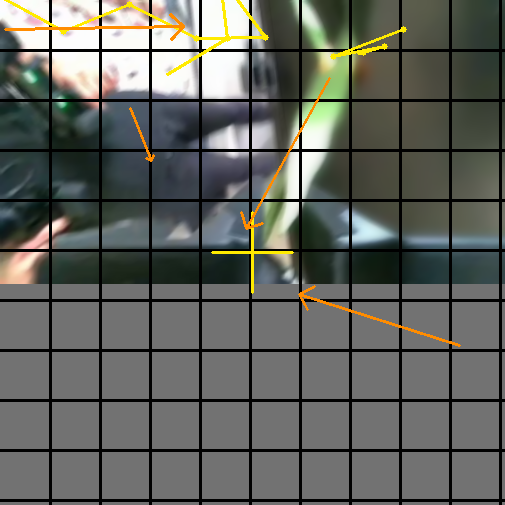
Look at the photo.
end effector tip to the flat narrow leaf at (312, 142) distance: 2.6 cm.
